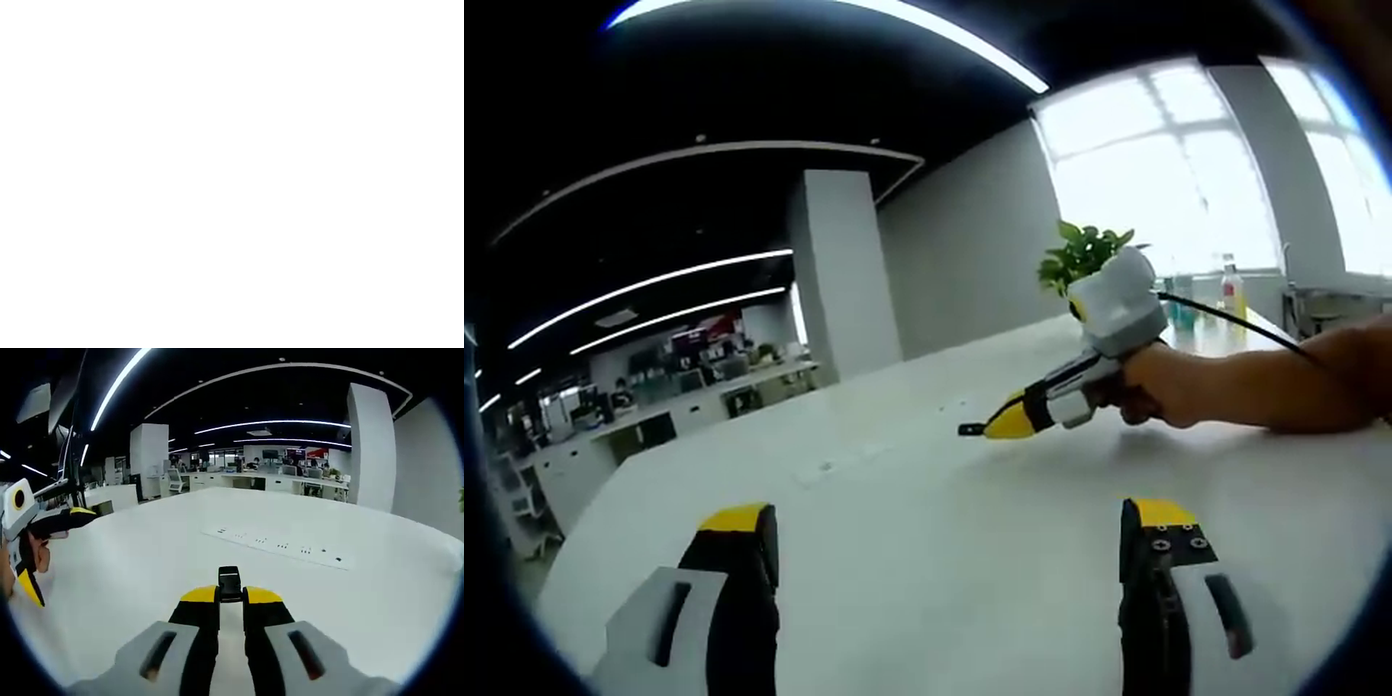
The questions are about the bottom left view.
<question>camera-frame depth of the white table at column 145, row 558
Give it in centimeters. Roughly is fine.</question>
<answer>Maybe 23 cm.</answer>
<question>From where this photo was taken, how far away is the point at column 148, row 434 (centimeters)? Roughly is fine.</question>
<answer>Close to 352 cm.</answer>
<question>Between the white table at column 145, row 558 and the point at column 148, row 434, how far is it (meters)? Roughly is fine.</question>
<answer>Estimated: 4.82 m.</answer>
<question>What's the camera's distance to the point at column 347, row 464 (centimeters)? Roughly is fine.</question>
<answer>That's 370 cm.</answer>
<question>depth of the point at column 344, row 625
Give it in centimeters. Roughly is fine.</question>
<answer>Maybe 10 cm.</answer>
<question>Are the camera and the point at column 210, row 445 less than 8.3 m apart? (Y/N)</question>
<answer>Y</answer>
